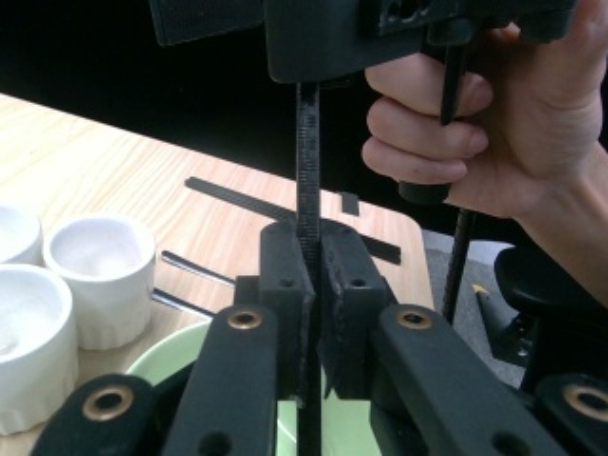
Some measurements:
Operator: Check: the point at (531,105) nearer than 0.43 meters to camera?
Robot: Yes.
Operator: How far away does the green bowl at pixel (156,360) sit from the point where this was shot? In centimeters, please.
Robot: 18.0 centimeters.
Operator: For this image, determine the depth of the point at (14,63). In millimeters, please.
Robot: About 1106 millimeters.
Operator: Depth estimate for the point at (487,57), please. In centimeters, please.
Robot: Approximately 19.8 centimeters.
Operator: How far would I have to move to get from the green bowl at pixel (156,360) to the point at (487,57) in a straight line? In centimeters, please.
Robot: I get 20.5 centimeters.
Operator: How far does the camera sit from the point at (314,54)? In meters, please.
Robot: Maybe 0.090 meters.
